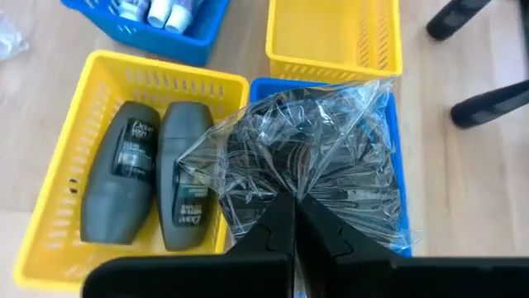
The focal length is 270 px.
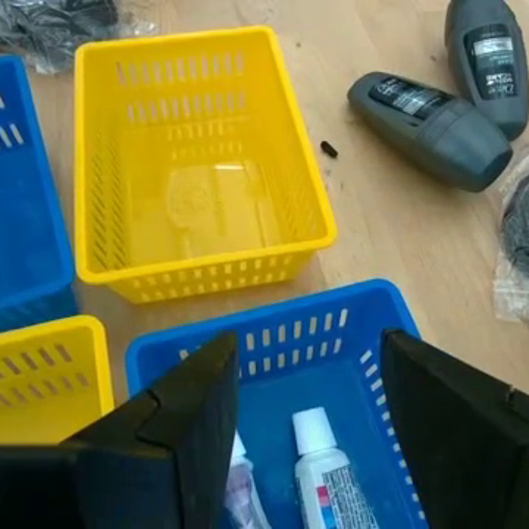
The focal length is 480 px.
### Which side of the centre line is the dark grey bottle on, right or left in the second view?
right

